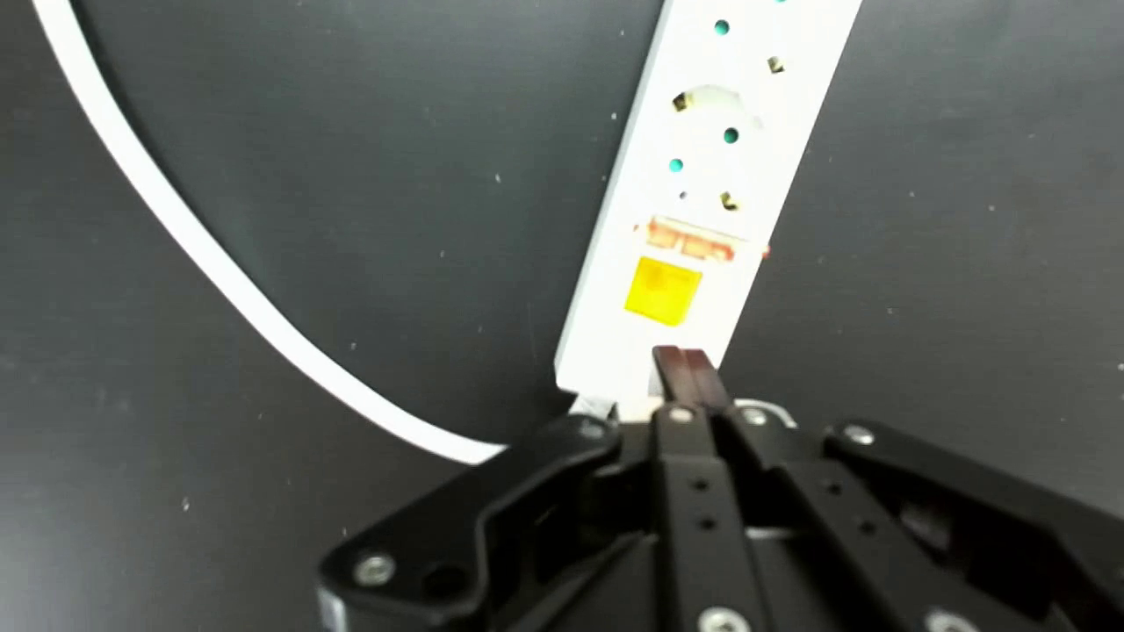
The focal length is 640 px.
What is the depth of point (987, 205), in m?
0.227
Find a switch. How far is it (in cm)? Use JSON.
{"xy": [663, 291], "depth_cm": 20.0}
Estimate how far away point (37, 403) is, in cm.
25.4
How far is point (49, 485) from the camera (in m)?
0.264
